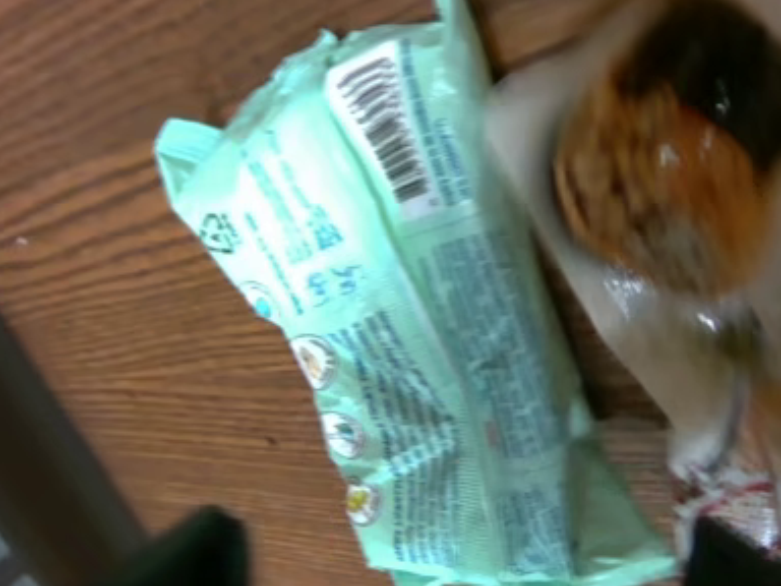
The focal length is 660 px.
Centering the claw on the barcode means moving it 1 cm left and 6 cm up.
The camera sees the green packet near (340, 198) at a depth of 12 cm.
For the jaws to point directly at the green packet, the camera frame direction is up.
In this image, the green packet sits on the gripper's left.
